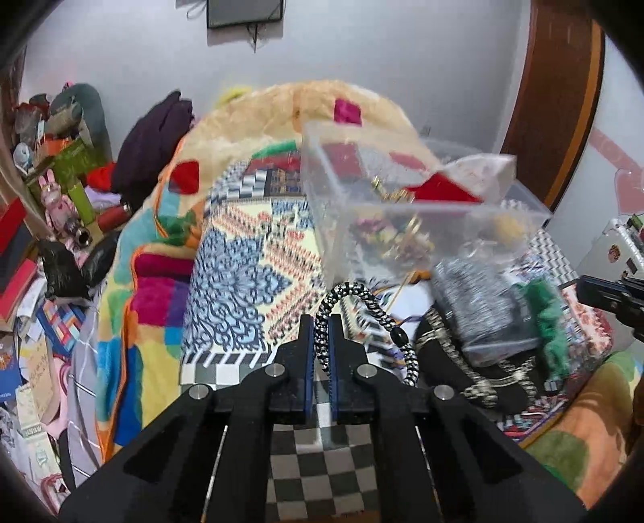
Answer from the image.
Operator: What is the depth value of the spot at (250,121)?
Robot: 56.5cm.
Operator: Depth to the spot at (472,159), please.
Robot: 20.5cm.
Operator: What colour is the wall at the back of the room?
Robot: White
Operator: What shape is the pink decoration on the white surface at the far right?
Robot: It is shaped like a heart.
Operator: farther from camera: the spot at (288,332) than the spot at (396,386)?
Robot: Yes.
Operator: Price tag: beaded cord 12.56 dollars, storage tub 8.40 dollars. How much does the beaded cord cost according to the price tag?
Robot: The beaded cord costs 12.56 dollars.
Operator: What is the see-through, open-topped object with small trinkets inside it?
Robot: A clear plastic bin
